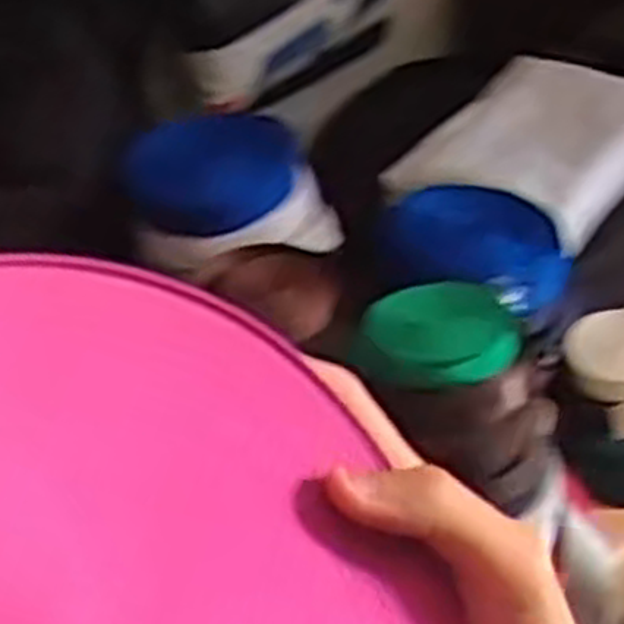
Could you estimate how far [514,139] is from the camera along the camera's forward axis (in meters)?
1.123

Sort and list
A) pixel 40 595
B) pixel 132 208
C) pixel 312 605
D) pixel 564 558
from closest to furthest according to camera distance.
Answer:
1. pixel 40 595
2. pixel 312 605
3. pixel 564 558
4. pixel 132 208

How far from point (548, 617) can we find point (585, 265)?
81.4 centimetres

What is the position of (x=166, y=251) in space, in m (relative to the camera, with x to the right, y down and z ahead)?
(-0.135, -0.057, 1.096)

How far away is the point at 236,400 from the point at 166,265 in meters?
0.818

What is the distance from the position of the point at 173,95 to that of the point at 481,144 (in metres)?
0.367

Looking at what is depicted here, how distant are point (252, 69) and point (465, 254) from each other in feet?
1.693

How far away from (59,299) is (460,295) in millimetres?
571

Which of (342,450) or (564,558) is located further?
(564,558)

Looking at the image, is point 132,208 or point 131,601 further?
point 132,208

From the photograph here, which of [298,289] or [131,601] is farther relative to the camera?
[298,289]

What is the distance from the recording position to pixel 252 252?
99.9 centimetres

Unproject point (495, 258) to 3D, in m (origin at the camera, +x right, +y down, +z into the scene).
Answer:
(0.148, -0.043, 0.928)

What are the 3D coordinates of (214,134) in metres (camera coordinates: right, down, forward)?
(-0.094, -0.173, 1.137)

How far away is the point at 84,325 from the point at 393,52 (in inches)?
50.83

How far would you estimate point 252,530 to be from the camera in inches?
11.43

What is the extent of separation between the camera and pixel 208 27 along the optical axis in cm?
129.4

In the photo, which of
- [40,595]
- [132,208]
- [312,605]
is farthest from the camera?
[132,208]

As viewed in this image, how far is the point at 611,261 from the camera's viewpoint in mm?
1100

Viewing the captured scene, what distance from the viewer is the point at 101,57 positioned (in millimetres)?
1165

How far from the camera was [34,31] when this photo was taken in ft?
3.597

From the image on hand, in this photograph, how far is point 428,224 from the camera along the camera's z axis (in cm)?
96.8

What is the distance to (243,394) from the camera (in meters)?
0.304
